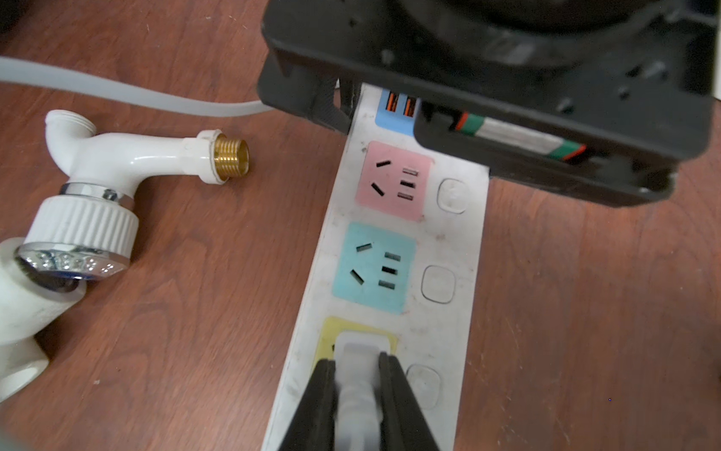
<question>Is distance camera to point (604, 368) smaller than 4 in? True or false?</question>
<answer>false</answer>
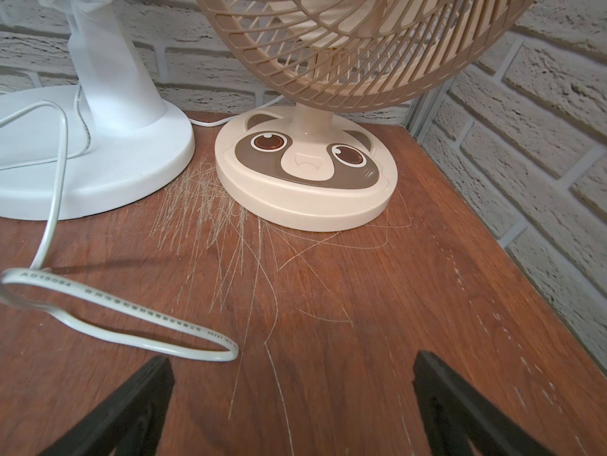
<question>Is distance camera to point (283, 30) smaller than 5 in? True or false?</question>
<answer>false</answer>
